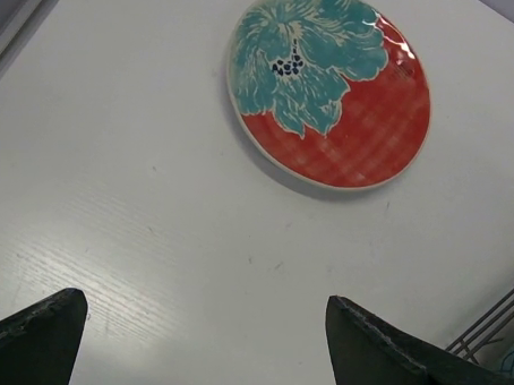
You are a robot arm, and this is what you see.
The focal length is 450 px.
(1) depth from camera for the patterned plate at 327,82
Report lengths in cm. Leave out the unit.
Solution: 44.0
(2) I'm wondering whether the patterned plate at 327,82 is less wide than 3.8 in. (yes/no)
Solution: No.
